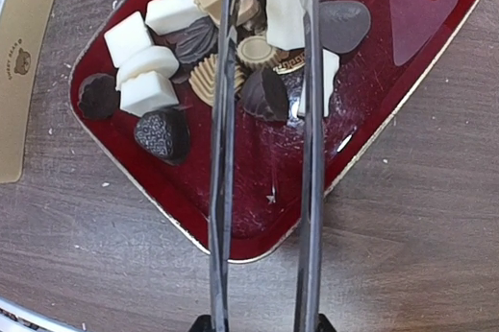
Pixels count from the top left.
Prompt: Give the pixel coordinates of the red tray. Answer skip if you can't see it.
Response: x=396, y=60

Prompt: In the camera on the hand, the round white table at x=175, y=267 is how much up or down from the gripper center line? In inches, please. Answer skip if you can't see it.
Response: skip

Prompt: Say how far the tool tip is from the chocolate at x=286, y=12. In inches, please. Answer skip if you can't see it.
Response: 5.7 inches.

